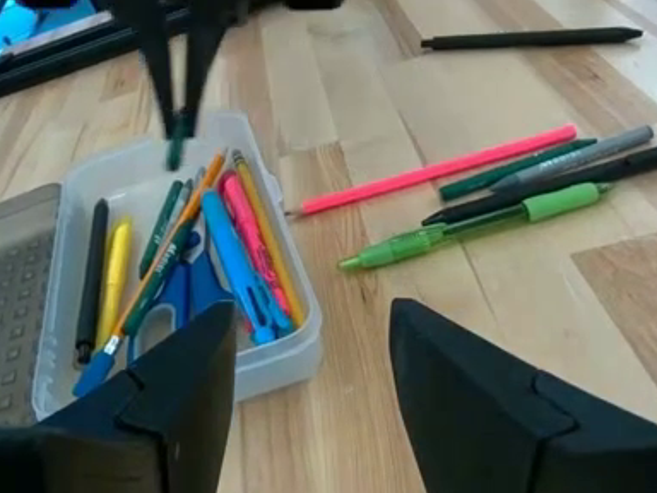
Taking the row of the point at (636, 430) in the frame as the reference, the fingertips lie above it.
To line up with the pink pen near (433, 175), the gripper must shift right.
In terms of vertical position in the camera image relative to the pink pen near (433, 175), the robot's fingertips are further down.
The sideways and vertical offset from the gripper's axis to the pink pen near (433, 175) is 3.4 in to the right and 0.9 in down.
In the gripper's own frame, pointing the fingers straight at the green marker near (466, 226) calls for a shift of 3.7 in to the right and 1.6 in down.
